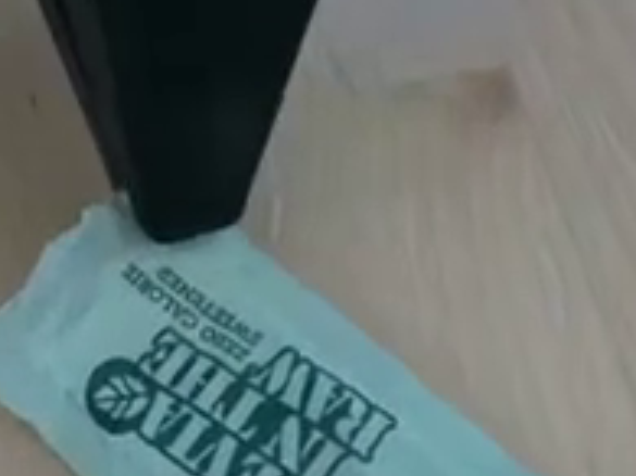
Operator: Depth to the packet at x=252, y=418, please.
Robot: around 12.2 centimeters
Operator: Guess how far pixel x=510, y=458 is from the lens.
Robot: around 12.4 centimeters
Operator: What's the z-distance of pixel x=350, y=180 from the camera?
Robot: around 14.4 centimeters
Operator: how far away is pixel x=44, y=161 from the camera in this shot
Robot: around 14.1 centimeters
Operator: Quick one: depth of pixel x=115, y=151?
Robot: around 12.4 centimeters
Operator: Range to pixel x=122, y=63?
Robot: around 11.4 centimeters
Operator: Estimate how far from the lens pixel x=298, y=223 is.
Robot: around 14.0 centimeters
